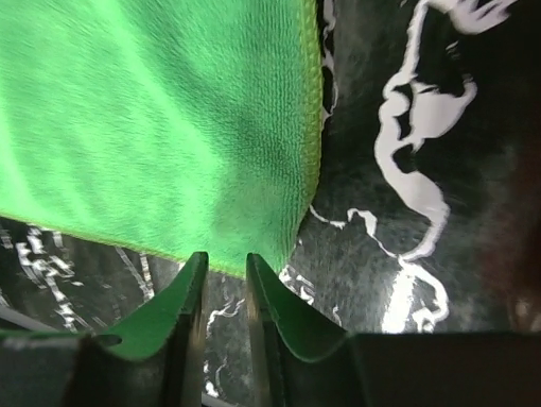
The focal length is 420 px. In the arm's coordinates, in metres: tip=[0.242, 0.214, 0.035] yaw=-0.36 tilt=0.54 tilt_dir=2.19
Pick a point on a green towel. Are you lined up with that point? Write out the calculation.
Green towel: at (110, 96)
Going straight down, the gripper lands at: (252, 227)
Offset right in the picture ~ -0.061 m
Offset up in the picture ~ 0.046 m
Picture right, in the arm's axes = (cos(yaw), sin(yaw)) = (cos(-0.36), sin(-0.36)) = (0.936, -0.352)
Picture up, in the arm's axes = (-sin(yaw), cos(yaw)) = (0.352, 0.936)
Move = offset right * picture right + offset up * picture up = -0.061 * (0.936, -0.352) + 0.046 * (0.352, 0.936) = (-0.041, 0.065) m
Target = tip + move = (0.242, 0.214) + (-0.041, 0.065) = (0.201, 0.279) m
Length of the move = sqrt((-0.041)**2 + 0.065**2) = 0.077 m
Lined up (within 0.02 m)? 0.077 >= 0.02, so no
